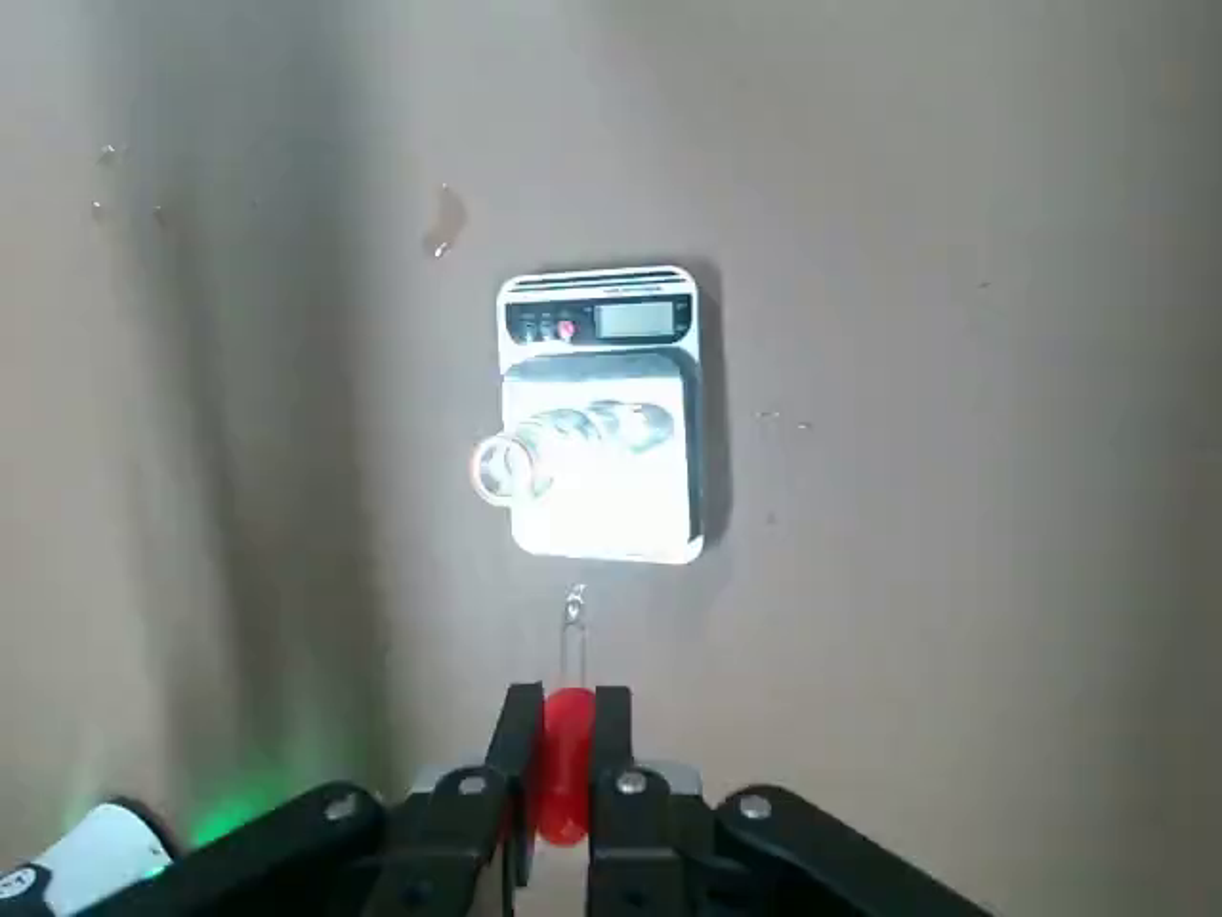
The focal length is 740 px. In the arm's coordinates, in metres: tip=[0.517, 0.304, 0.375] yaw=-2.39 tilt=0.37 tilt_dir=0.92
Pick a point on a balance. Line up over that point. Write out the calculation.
Balance: at (592, 467)
Spot straight below the gripper: (799, 450)
Gap right in the picture: about -0.137 m
Gap up in the picture: about -0.014 m
Picture right, in the arm's axes = (cos(yaw), sin(yaw)) = (cos(-2.39), sin(-2.39)) = (-0.731, -0.683)
Picture up, in the arm's axes = (-sin(yaw), cos(yaw)) = (0.683, -0.731)
Move = gap right * picture right + gap up * picture up = -0.137 * (-0.731, -0.683) + (-0.014) * (0.683, -0.731) = (0.091, 0.104) m
Goal = tip + move = (0.517, 0.304) + (0.091, 0.104) = (0.608, 0.408) m
Distance to move = sqrt(0.091^2 + 0.104^2) = 0.138 m
Lined up already (within 0.02 m)? 0.138 >= 0.02, so no
